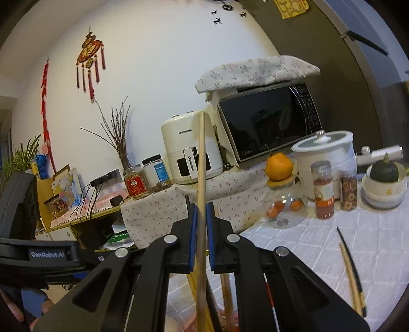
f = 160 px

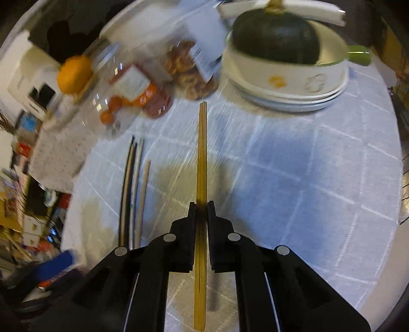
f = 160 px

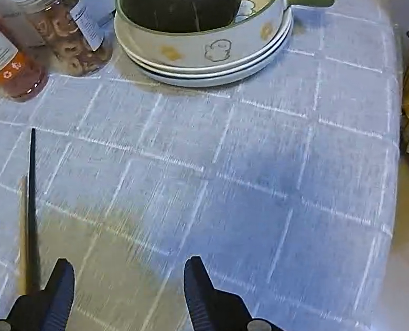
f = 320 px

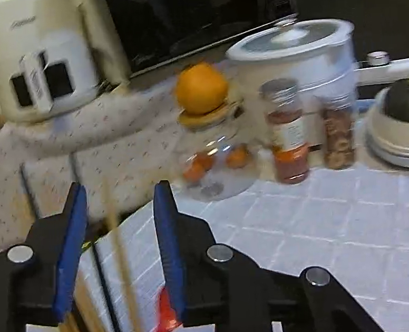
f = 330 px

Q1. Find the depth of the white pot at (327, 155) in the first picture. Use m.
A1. ~0.319m

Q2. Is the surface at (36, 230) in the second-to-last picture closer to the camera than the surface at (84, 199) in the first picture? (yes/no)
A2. yes

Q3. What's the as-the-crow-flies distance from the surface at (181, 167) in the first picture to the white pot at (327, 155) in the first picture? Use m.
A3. ~0.532m

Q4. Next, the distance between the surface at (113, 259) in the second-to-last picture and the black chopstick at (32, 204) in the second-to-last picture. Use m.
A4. ~0.103m

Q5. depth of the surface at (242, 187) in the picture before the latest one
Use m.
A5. ~0.249m

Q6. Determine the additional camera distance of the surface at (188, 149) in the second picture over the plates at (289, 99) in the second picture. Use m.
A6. ~0.075m

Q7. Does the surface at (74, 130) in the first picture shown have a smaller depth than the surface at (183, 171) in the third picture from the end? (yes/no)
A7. no

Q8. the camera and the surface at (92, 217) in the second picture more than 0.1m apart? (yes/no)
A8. yes

